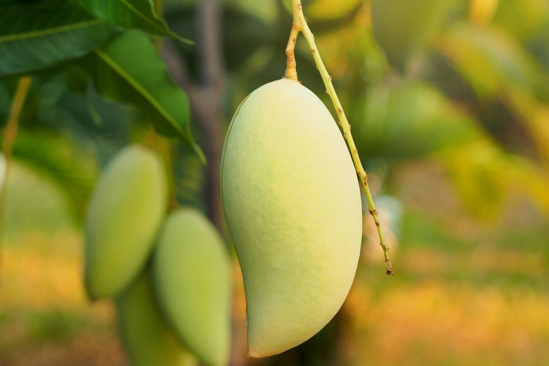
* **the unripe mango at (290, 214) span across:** 61 millimetres
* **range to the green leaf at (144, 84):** 699 millimetres
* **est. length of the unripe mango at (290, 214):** 120 millimetres
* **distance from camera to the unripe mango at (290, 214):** 528 millimetres
